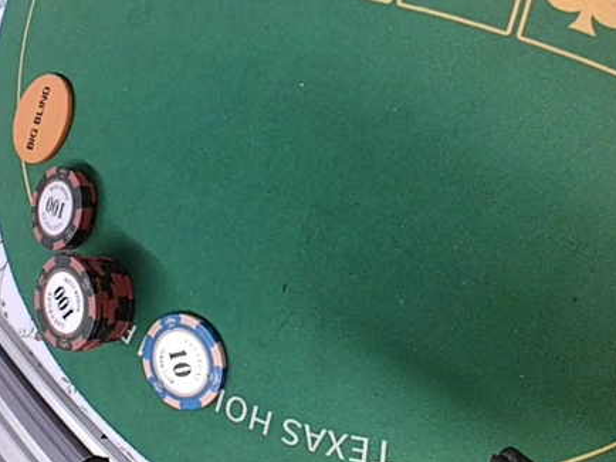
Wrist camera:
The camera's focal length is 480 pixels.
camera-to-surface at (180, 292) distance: 18.9 cm
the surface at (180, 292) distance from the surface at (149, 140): 6.7 cm
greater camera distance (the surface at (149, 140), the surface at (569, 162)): the surface at (149, 140)
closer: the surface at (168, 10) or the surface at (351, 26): the surface at (351, 26)
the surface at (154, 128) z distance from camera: 19.9 cm
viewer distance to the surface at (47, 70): 23.1 cm
